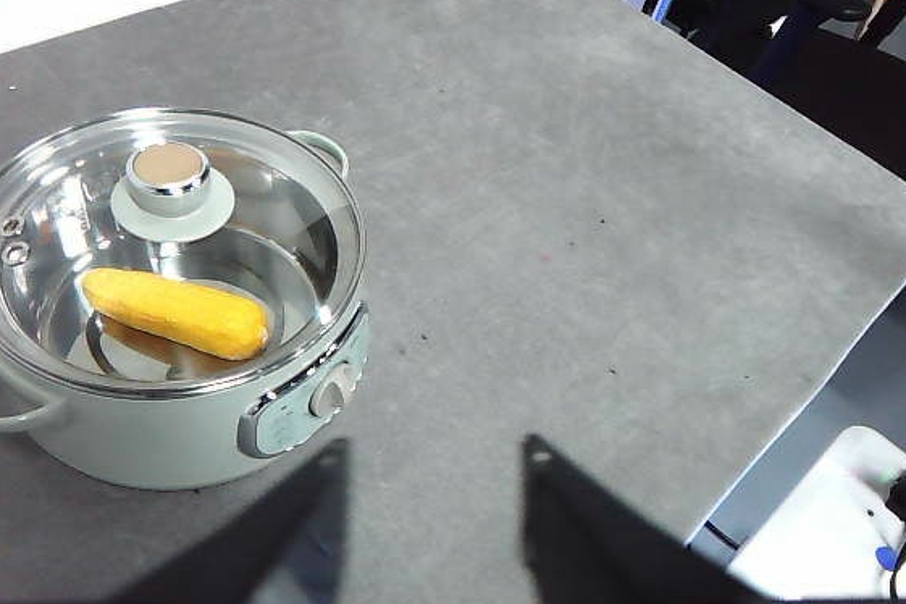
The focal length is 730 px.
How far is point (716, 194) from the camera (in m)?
0.791
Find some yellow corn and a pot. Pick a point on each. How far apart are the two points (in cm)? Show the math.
Yellow corn: pixel (173, 315), depth ≈ 49.3 cm
Pot: pixel (151, 409), depth ≈ 40.3 cm
Gap in the image plane ≈ 5.5 cm
Depth gap = 49.3 - 40.3 = 9.0 cm
Total distance = sqrt(gap in the image plane^2 + depth gap^2) = sqrt(5.5^2 + 9.0^2) = 10.5 cm
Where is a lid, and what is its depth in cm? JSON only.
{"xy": [163, 191], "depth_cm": 41.2}
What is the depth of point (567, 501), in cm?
10.2
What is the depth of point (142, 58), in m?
0.778
